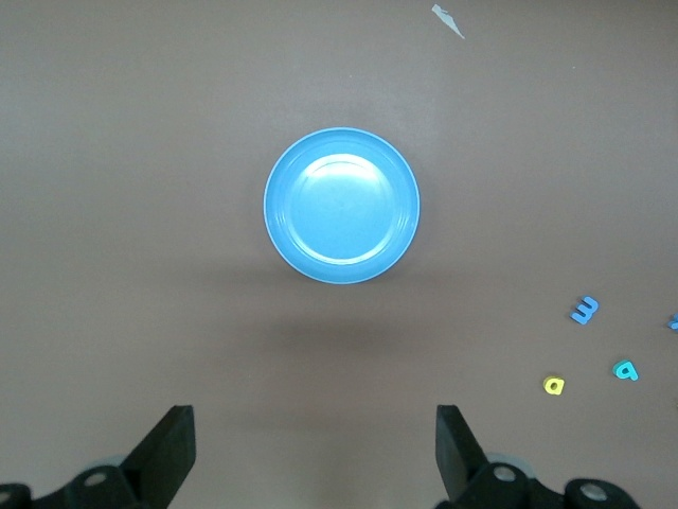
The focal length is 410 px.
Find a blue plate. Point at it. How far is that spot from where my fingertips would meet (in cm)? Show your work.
Where the fingertips would meet: pixel (316, 414), depth ~ 16.4 cm
Blue plate: pixel (342, 193), depth ~ 53.4 cm
Ahead = object depth - fingertip depth = 53.4 - 16.4 = 37.0 cm
Right of the fingertips ~ 1.1 cm
Down from the fingertips ~ -14.7 cm
Total distance = sqrt(ahead**2 + right**2 + down**2) = sqrt(37.0**2 + 1.1**2 + (-14.7)**2) = 39.8 cm
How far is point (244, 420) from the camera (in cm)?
59.6
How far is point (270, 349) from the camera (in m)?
0.58
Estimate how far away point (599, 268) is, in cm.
55.8
